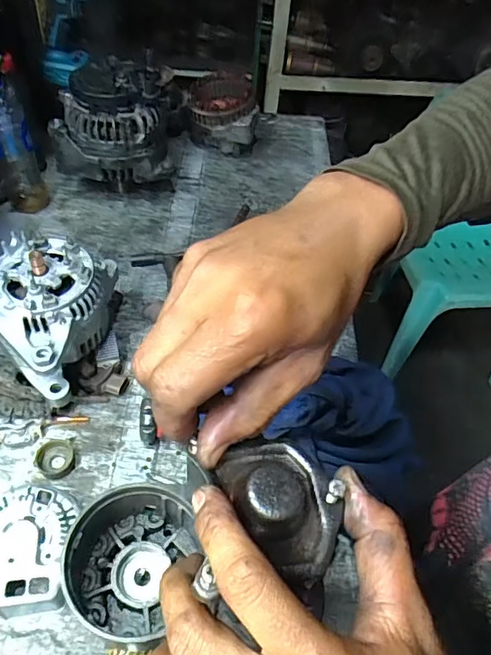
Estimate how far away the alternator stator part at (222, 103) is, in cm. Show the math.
Endpoints: (188, 101), (256, 101)
Physical size ≈ 12.3 cm
Apparent size = 256 - 188 = 68 px
Focal length ≈ 490 px
Distance = focal length · physical size / apparent size = 490 · 12.3 / 68 = 88.6 cm
